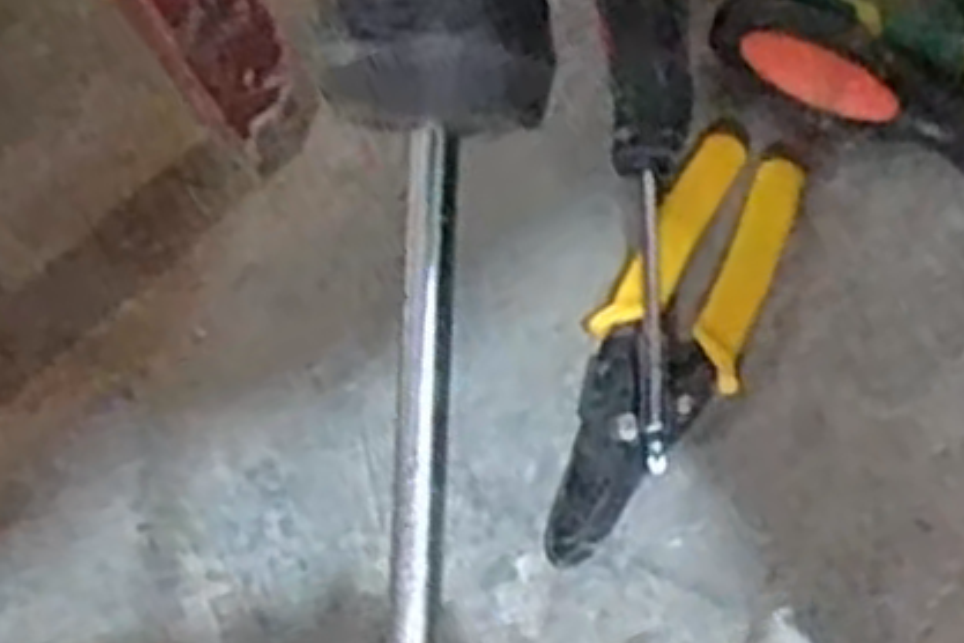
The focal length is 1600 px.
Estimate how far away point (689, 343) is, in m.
0.548
